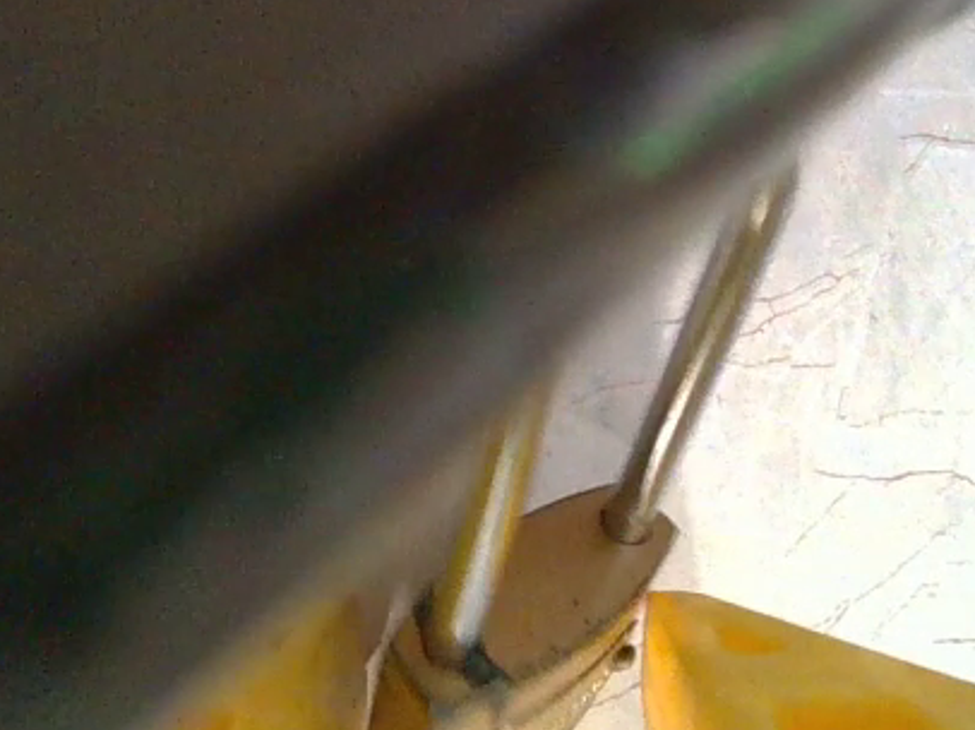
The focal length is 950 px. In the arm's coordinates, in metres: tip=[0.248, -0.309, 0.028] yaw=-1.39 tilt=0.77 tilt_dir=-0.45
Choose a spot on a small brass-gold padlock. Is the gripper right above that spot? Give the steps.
Small brass-gold padlock: pixel (517, 635)
Where the gripper would land: (498, 645)
Offset right in the picture ≈ -0.007 m (measured parallel to the ground, though from here the point appears right of the landing spot)
Offset up in the picture ≈ 0.004 m
Picture right, in the arm's axes = (cos(yaw), sin(yaw)) = (cos(-1.39), sin(-1.39)) = (0.180, -0.984)
Picture up, in the arm's axes = (-sin(yaw), cos(yaw)) = (0.984, 0.180)
Move = offset right × picture right + offset up × picture up = -0.007 × (0.180, -0.984) + 0.004 × (0.984, 0.180) = (0.003, 0.008) m
New position = tip + move = (0.248, -0.309) + (0.003, 0.008) = (0.251, -0.301) m
Length of the move = √(0.003² + 0.008²) = 0.009 m
Lined up (within 0.02 m)? 0.009 < 0.02, so yes
